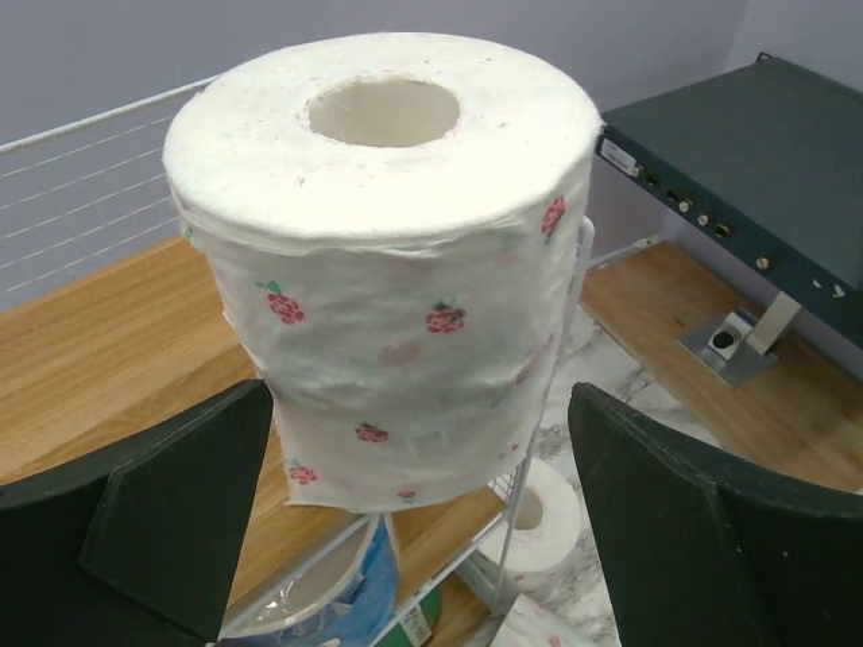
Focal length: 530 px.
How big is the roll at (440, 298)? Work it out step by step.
Actual size ≈ 14.4 cm
Edges: (338, 40), (508, 470)
Size in pixels = √((508 - 338)² + (470 - 40)²) = 462 px
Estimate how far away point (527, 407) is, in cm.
16.3
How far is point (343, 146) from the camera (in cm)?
11.6
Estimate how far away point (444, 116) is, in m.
0.139
